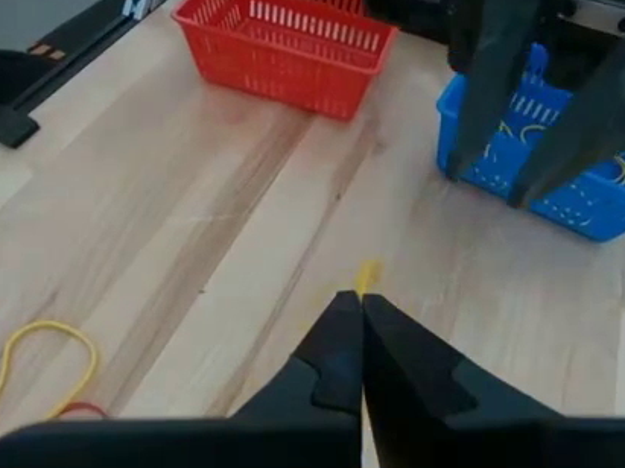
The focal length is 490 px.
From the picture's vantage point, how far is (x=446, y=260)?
0.311 meters

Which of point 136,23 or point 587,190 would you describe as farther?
point 136,23

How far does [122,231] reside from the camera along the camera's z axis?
0.302 meters

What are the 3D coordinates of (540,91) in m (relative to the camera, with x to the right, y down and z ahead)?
(0.174, -0.108, 0.373)

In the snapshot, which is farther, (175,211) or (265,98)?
(265,98)

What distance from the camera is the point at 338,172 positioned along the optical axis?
346 mm

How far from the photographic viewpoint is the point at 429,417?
61 millimetres

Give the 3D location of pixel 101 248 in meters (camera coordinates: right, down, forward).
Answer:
(-0.126, 0.009, 0.295)

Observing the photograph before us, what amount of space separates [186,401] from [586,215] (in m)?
0.264

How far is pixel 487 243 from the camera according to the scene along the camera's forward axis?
322 mm

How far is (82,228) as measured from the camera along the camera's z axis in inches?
11.85

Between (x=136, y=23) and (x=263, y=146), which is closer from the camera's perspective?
(x=263, y=146)

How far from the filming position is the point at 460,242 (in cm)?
32.0

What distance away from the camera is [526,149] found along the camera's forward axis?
29.5 cm

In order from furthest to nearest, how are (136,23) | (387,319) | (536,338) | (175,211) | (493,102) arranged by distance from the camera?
1. (136,23)
2. (175,211)
3. (536,338)
4. (493,102)
5. (387,319)

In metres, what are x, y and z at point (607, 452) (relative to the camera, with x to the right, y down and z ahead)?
(0.021, 0.016, 0.035)

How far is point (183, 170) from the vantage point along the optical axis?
0.334m

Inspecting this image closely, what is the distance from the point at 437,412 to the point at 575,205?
0.965ft

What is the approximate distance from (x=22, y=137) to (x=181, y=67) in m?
0.130

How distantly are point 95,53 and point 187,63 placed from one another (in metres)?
0.074

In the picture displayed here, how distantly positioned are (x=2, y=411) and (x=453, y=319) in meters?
0.241

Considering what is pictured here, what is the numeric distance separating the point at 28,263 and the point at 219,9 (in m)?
0.240

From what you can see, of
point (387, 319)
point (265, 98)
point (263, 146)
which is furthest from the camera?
point (265, 98)
